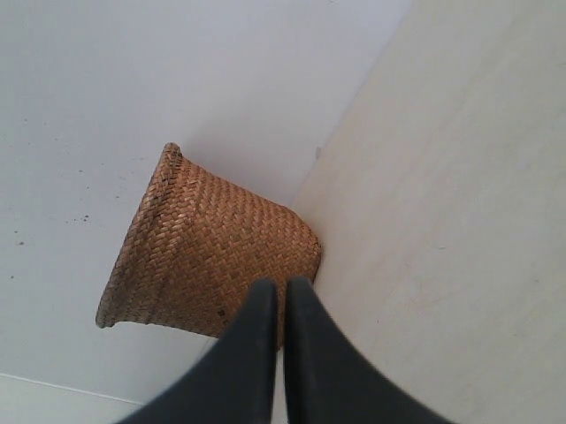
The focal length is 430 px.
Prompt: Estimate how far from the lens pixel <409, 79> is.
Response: 53.2 cm

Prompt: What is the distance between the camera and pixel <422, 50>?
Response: 53.0 cm

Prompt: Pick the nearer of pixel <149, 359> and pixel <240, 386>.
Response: pixel <240, 386>

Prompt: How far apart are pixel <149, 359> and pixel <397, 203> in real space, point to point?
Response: 80.1 cm

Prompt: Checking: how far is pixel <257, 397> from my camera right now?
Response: 6.5 cm

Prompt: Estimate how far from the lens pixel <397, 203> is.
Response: 45.9 cm

